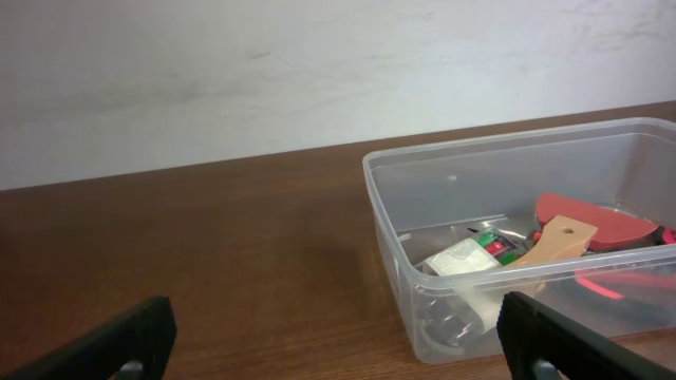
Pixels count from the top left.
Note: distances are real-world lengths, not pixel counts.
1. Now find how far the point at (x=596, y=179) is from the point at (x=274, y=173).
432 millimetres
2. What depth does the camera see the point at (x=181, y=73) at?
549 millimetres
3. I need to know: is the point at (x=35, y=22) over 1000 millimetres from the camera?
nope
4. What's the depth of the point at (x=274, y=173) in this frame?
558 millimetres
5. Now determine: the point at (x=656, y=326) or the point at (x=623, y=288), which is farther from the camera?
the point at (x=656, y=326)
6. Verify: the point at (x=608, y=255) has smaller depth from the camera than the point at (x=596, y=179).
yep
